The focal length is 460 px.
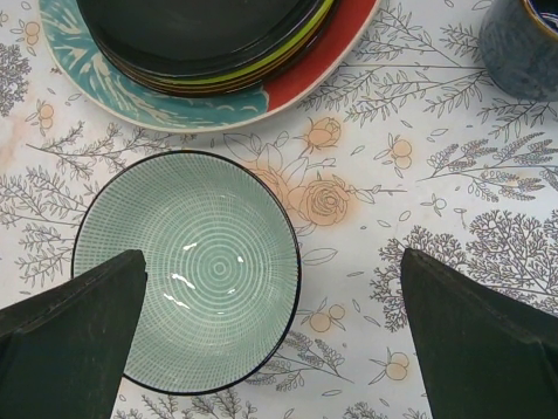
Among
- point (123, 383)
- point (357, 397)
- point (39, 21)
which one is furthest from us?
point (39, 21)

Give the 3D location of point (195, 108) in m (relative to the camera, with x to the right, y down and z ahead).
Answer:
(-0.047, -0.057, 0.257)

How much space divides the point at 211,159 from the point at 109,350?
0.115 metres

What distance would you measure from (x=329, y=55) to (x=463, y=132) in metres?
0.084

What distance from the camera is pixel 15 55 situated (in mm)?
304

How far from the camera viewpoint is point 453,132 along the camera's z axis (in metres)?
0.250

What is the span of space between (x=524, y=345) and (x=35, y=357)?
3.33 inches

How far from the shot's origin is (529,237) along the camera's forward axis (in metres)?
0.239

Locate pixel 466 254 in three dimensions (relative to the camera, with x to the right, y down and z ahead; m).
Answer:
(0.099, 0.024, 0.244)

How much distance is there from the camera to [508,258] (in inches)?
9.46

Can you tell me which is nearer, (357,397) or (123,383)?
(357,397)

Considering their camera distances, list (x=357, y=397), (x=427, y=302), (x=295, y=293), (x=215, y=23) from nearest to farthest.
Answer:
1. (x=427, y=302)
2. (x=295, y=293)
3. (x=215, y=23)
4. (x=357, y=397)

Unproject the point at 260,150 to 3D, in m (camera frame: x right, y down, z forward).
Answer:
(-0.011, -0.035, 0.269)

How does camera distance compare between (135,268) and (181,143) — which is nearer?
(135,268)

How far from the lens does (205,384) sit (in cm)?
20.9

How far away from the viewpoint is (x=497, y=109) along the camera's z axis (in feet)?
0.809

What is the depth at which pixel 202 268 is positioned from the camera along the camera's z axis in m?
0.265

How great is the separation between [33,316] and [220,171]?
140 mm

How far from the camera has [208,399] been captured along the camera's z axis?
0.264 metres

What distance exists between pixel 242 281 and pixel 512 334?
189 mm

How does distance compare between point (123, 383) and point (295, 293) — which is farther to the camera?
point (123, 383)

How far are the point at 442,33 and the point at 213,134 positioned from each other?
0.143m

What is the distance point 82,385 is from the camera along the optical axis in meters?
0.102
